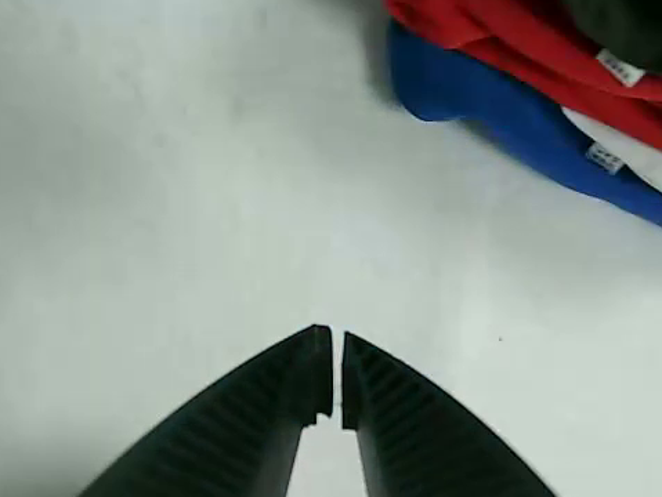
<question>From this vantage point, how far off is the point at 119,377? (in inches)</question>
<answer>Around 9.5 inches.</answer>
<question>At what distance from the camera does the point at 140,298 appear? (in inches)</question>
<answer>9.5 inches.</answer>
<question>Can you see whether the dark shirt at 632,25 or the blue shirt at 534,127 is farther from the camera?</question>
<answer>The blue shirt.</answer>
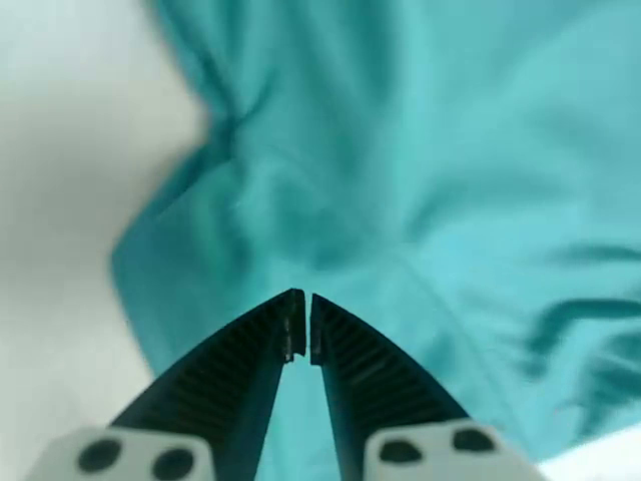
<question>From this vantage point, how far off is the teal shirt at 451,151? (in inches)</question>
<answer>Around 5.3 inches.</answer>
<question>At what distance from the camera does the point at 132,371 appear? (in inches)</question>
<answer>5.7 inches.</answer>
